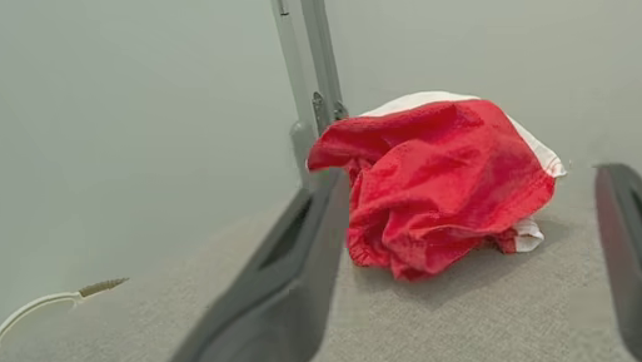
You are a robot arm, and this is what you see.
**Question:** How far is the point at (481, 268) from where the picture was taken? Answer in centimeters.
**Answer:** 40.9 centimeters.

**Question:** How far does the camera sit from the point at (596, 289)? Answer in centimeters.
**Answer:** 36.5 centimeters.

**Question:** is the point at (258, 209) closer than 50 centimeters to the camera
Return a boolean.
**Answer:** False

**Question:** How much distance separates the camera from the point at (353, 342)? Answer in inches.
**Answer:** 14.8 inches.

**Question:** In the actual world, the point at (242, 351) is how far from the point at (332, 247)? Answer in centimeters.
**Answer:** 2.5 centimeters.

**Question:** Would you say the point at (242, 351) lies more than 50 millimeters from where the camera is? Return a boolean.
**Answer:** True

